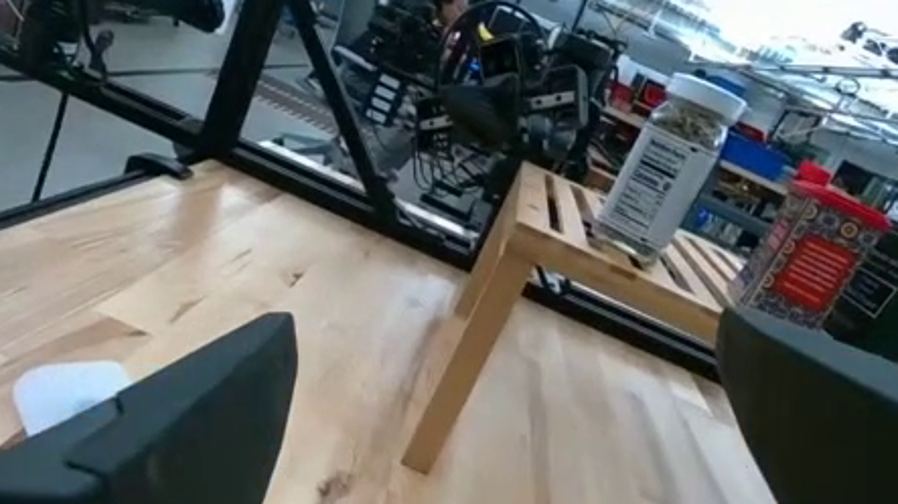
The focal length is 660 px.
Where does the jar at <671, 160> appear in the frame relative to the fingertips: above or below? The jar at <671, 160> appears above the fingertips in the frame.
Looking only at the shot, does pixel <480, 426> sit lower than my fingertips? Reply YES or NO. YES.
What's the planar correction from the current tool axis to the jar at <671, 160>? The sideways and vertical offset from the gripper's axis to the jar at <671, 160> is 121 mm right and 41 mm down.
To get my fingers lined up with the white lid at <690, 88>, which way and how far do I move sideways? The arm's lateral step to align the jaws with the white lid at <690, 88> is 129 mm right.
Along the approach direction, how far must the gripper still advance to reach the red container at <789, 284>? Looking down the gripper's axis, the fingertips are behind the red container at <789, 284> by 246 mm.
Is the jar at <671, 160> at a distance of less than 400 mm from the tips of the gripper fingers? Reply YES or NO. YES
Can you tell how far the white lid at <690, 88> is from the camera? The distance from the camera to the white lid at <690, 88> is 375 mm.
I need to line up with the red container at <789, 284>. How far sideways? The lateral shift required before the jaws line up with the red container at <789, 284> is 187 mm right.
